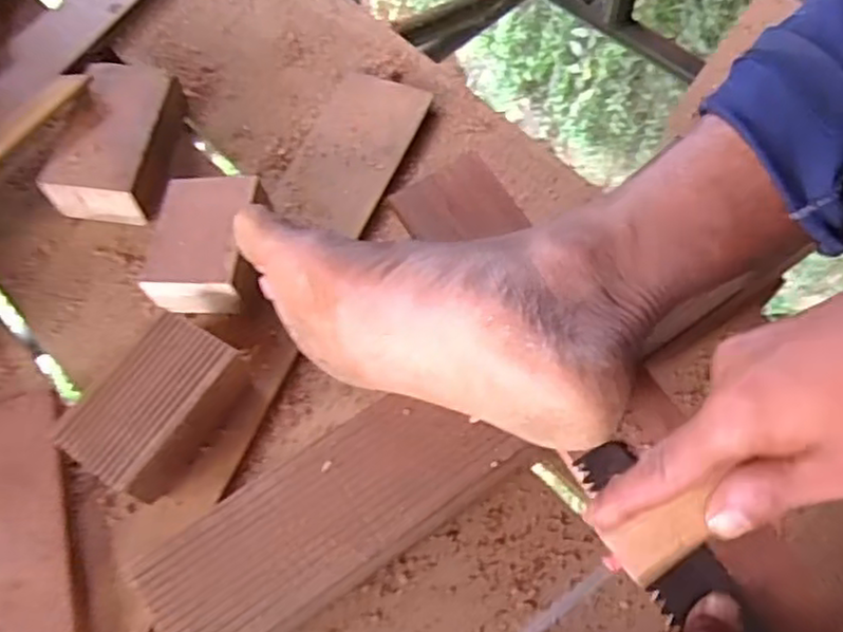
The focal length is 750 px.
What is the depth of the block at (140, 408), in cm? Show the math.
Endpoints: (211, 333), (97, 479)
Real size ~ 11.7 cm
Size in the image = sqrt((211 - 97)**2 + (479 - 333)**2) = 185 px
Depth = focal length * real size / size in the image = 750 * 11.7 / 185 = 47.4 cm
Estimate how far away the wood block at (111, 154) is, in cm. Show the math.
Endpoints: (137, 64), (93, 221)
Real size ~ 12.4 cm
Size in the image = sqrt((137 - 93)**2 + (221 - 64)**2) = 163 px
Depth = focal length * real size / size in the image = 750 * 12.4 / 163 = 57.1 cm
